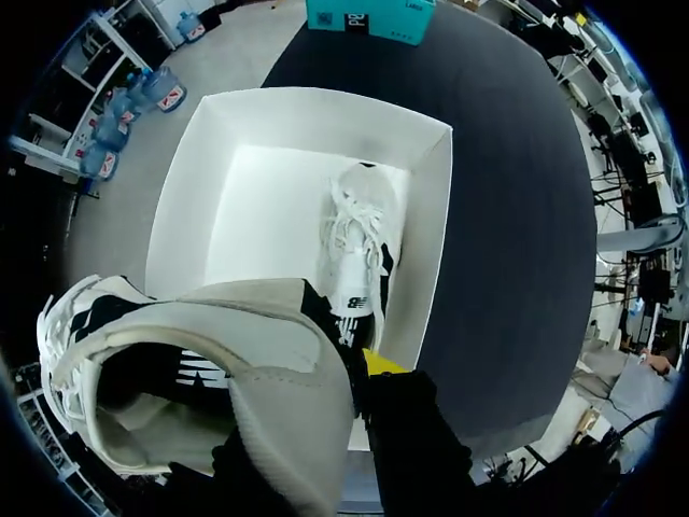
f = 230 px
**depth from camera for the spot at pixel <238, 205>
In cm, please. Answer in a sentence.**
The estimated depth of the spot at pixel <238, 205> from the camera is 32.6 centimeters.

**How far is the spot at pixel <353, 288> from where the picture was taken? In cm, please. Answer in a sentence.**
Seen from the camera, the spot at pixel <353, 288> lies at a depth of 24.6 centimeters.

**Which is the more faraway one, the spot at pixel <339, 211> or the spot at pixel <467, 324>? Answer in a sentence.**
Of the spot at pixel <339, 211> and the spot at pixel <467, 324>, the camera is farther from the spot at pixel <467, 324>.

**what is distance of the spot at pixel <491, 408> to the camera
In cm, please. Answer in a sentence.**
The camera sees the spot at pixel <491, 408> at a depth of 34.1 centimeters.

